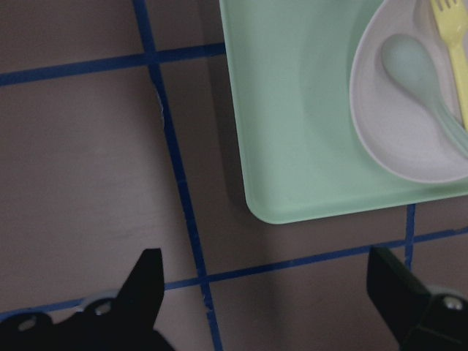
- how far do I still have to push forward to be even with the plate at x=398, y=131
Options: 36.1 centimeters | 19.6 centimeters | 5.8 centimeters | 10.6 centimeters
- 19.6 centimeters
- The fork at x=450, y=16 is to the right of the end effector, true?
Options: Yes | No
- Yes
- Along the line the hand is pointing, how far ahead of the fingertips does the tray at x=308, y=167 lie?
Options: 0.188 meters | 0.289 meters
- 0.188 meters
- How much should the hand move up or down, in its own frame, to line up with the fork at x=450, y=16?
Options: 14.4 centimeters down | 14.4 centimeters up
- 14.4 centimeters up
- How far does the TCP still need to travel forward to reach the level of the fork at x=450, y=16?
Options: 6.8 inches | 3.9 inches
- 6.8 inches
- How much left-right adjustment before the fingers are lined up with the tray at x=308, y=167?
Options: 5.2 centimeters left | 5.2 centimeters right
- 5.2 centimeters right
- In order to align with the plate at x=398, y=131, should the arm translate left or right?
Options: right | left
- right
